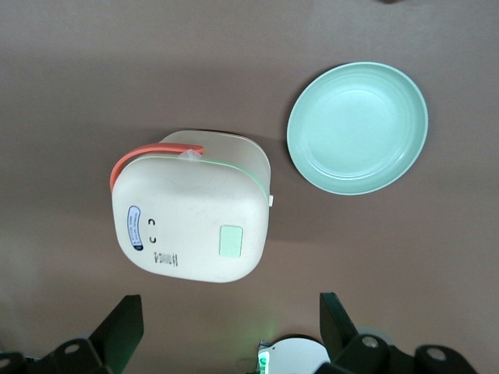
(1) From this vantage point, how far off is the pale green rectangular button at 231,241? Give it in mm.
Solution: about 352 millimeters
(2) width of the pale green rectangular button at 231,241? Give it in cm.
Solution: about 2.6 centimeters
